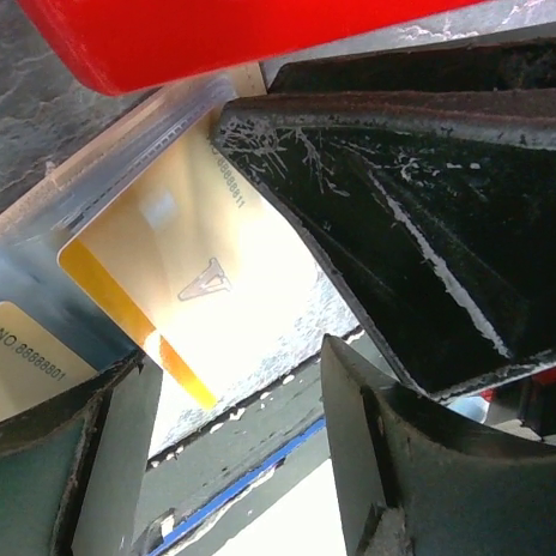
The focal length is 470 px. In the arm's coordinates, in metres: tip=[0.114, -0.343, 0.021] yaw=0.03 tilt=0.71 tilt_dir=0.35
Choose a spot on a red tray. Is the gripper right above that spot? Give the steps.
Red tray: at (121, 47)
Going straight down, the gripper lands at: (214, 332)
Offset right in the picture ≈ -0.035 m
Offset up in the picture ≈ 0.094 m
Picture right, in the arm's axes = (cos(yaw), sin(yaw)) = (cos(0.03), sin(0.03)) = (1.000, 0.030)
Picture up, in the arm's axes = (-sin(yaw), cos(yaw)) = (-0.030, 1.000)
Move = offset right × picture right + offset up × picture up = -0.035 × (1.000, 0.030) + 0.094 × (-0.030, 1.000) = (-0.038, 0.093) m
New position = tip + move = (0.114, -0.343) + (-0.038, 0.093) = (0.076, -0.250) m
Length of the move = √((-0.038)² + 0.093²) = 0.100 m
Lined up (within 0.02 m)? 0.100 ≥ 0.02, so no
